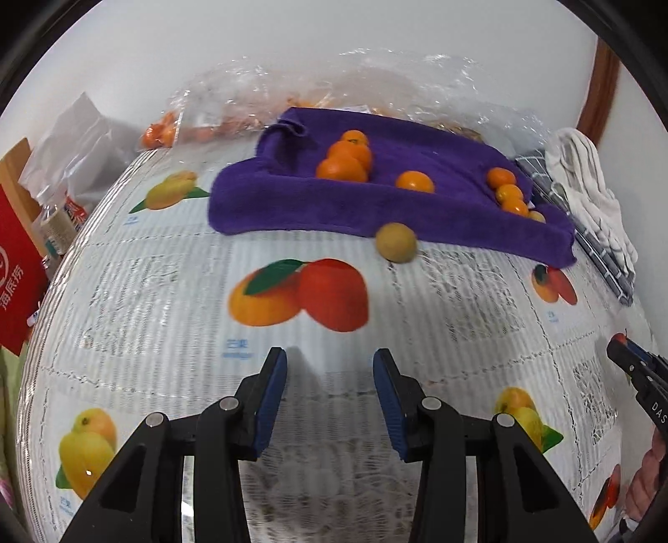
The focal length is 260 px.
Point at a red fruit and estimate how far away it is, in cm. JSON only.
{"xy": [332, 289], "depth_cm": 15.5}
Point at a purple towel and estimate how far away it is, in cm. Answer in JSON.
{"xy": [270, 191], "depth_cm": 16.0}
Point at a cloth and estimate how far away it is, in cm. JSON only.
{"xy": [532, 163], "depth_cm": 30.6}
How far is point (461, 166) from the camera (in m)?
0.286
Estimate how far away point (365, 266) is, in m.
0.169
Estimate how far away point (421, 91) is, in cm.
30.7
